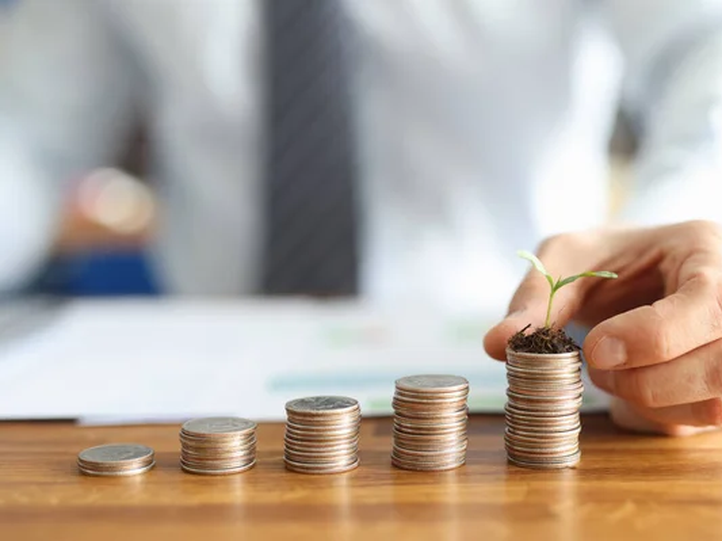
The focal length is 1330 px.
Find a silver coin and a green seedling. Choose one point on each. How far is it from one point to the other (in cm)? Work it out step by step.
Silver coin: pixel (117, 472), depth ≈ 42.3 cm
Green seedling: pixel (560, 279), depth ≈ 45.5 cm
Gap in the image plane ≈ 15.7 cm
Depth gap = 45.5 - 42.3 = 3.2 cm
Distance = sqrt(gap in the image plane^2 + depth gap^2) = sqrt(15.7^2 + 3.2^2) = 16.0 cm
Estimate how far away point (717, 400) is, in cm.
44.2
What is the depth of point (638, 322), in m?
0.423
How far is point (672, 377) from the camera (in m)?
0.431
